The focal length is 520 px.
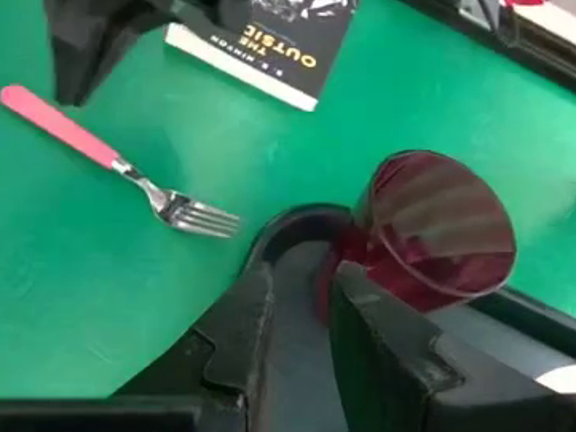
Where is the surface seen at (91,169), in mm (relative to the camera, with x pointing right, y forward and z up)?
(-139, 360, 33)

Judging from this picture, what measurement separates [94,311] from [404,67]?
1.308ft

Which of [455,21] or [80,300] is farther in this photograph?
[455,21]

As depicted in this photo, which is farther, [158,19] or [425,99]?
[425,99]

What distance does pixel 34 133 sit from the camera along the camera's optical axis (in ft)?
1.177

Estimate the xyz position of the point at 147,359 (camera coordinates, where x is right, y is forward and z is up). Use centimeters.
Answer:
(-8.4, 30.9, -8.6)

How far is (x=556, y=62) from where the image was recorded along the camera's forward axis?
0.642 meters

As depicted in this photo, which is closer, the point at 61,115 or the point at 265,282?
the point at 265,282

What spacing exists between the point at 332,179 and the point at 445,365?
1.214 feet

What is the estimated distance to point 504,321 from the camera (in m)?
0.411

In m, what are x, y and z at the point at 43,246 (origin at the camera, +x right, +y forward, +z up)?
(-0.155, 0.321, -0.019)

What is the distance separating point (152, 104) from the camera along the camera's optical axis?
0.409 metres

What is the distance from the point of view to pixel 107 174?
1.190 ft

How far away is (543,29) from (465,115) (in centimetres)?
23.4

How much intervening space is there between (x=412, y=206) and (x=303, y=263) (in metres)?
0.088

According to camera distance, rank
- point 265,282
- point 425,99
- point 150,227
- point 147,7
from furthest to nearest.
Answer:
point 425,99, point 150,227, point 147,7, point 265,282

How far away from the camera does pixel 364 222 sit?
0.290 m

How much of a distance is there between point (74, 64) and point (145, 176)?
0.351 ft

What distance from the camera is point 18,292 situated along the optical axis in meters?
0.302

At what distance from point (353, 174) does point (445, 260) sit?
5.40 inches

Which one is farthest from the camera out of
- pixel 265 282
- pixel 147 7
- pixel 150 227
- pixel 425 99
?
pixel 425 99

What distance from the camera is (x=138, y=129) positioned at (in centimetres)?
39.1

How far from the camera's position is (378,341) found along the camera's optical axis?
74 mm
